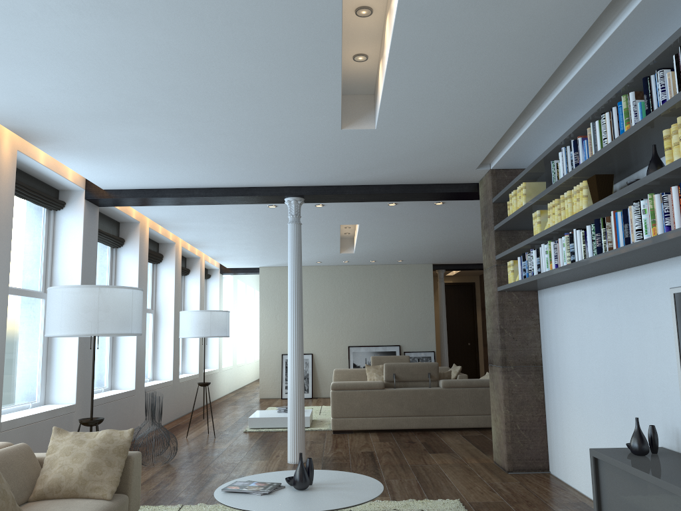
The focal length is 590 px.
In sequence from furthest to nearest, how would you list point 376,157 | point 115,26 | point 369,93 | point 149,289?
point 149,289 → point 376,157 → point 369,93 → point 115,26

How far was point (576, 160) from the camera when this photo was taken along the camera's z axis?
4.01 metres

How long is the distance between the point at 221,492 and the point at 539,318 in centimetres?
363

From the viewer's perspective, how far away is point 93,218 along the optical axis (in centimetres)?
677

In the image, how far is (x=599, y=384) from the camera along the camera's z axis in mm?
4516

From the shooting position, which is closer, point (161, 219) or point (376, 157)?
point (376, 157)

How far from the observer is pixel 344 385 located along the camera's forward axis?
8.26m

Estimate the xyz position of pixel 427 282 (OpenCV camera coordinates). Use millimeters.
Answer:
(2008, 623, 13644)

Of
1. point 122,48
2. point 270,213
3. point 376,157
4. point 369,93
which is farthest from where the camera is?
point 270,213

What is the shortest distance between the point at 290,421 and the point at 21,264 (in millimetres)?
3178

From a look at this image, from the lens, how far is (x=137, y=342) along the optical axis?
26.8 feet

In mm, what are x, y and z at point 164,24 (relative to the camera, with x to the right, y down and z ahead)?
(-947, -1244, 3175)

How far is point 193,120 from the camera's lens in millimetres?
4555

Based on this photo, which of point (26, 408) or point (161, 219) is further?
point (161, 219)

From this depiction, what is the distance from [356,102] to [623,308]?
8.42ft

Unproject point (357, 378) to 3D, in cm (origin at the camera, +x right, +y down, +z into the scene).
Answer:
(34, 244, 1171)

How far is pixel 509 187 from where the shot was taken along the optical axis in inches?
213

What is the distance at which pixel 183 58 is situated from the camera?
3.56 m

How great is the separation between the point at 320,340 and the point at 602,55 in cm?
1054

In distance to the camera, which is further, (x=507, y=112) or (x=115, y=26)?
(x=507, y=112)

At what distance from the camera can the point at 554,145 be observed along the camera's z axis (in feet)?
14.0

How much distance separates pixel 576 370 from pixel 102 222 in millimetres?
5986

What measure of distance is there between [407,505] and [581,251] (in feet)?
7.62
